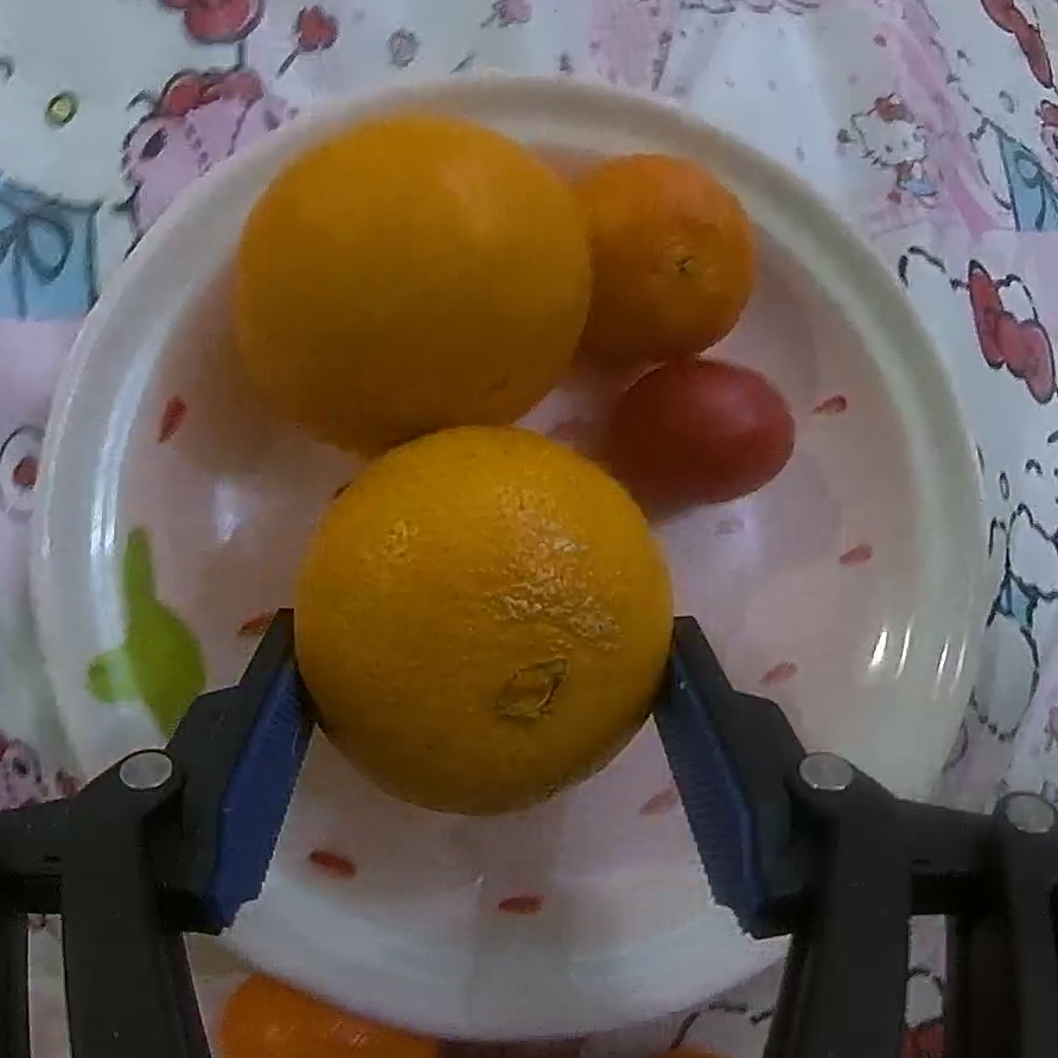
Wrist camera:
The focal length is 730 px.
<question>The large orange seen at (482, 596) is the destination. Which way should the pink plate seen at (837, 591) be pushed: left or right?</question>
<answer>left</answer>
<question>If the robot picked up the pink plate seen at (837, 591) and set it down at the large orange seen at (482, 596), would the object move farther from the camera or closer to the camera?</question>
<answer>closer</answer>
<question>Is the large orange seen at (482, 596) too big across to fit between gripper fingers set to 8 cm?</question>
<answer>nope</answer>
